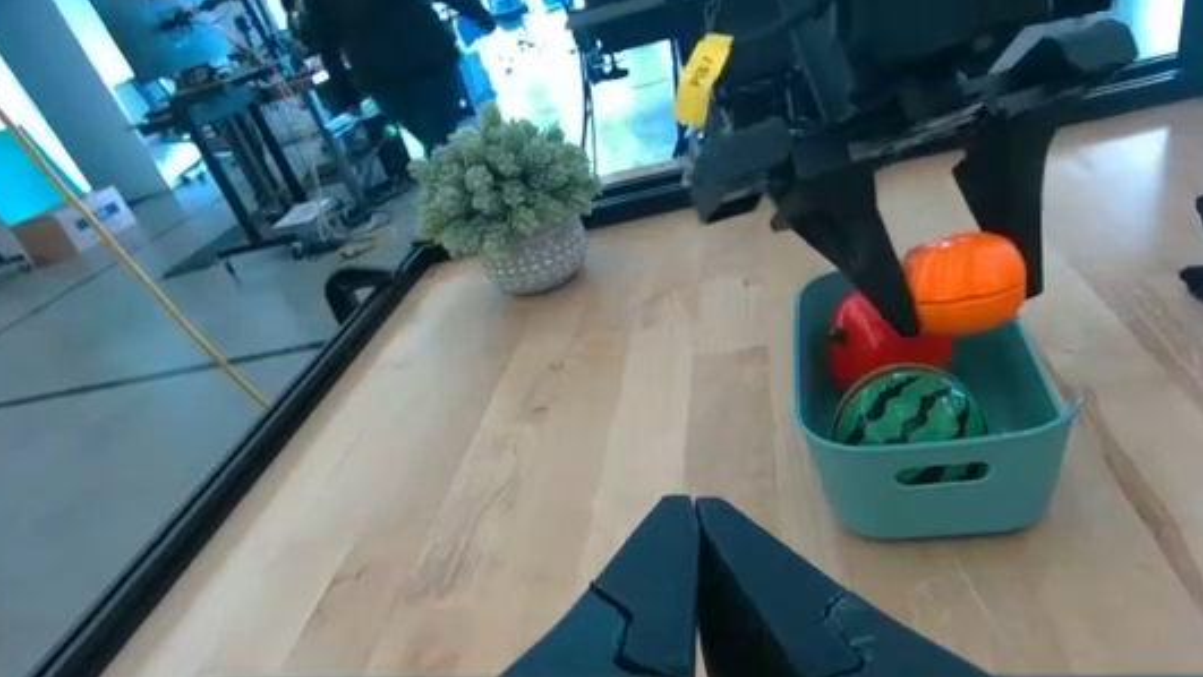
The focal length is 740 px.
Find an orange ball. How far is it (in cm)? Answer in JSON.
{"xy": [966, 268], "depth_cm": 29.0}
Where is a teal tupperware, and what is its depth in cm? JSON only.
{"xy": [995, 503], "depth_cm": 28.6}
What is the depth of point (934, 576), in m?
0.288
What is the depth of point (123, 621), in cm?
38.8
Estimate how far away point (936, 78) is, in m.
0.286
